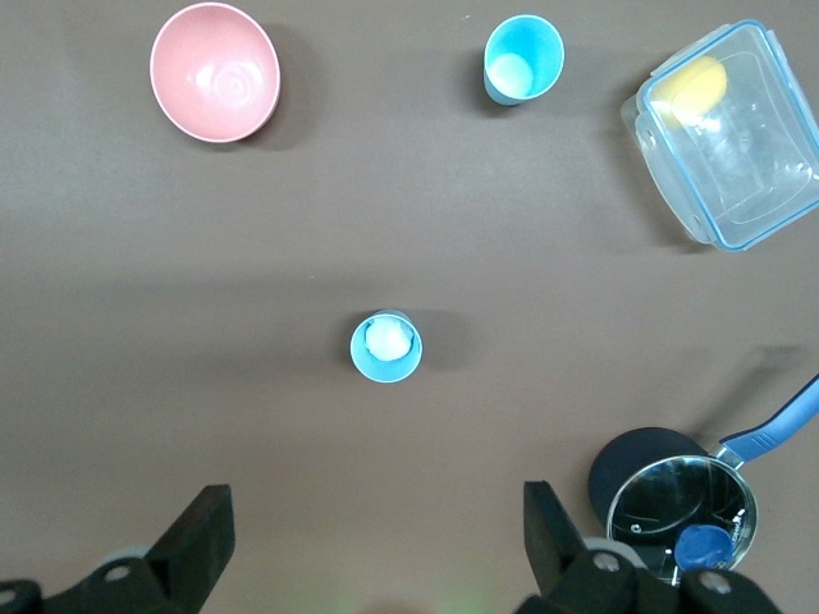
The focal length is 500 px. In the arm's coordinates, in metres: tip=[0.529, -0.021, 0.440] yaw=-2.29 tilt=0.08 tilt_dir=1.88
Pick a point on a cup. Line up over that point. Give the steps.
Cup: pixel (385, 371)
Spot straight below the gripper: (415, 290)
Gap right in the picture: about -0.034 m
Gap up in the picture: about -0.087 m
Picture right, in the arm's axes = (cos(yaw), sin(yaw)) = (cos(-2.29), sin(-2.29)) = (-0.659, -0.752)
Picture up, in the arm's axes = (-sin(yaw), cos(yaw)) = (0.752, -0.659)
Move = gap right * picture right + gap up * picture up = -0.034 * (-0.659, -0.752) + (-0.087) * (0.752, -0.659) = (-0.043, 0.083) m
Goal = tip + move = (0.529, -0.021) + (-0.043, 0.083) = (0.486, 0.062) m
Distance to move = sqrt((-0.043)^2 + 0.083^2) = 0.093 m
Lined up before the move (within 0.02 m)? 0.093 >= 0.02, so no
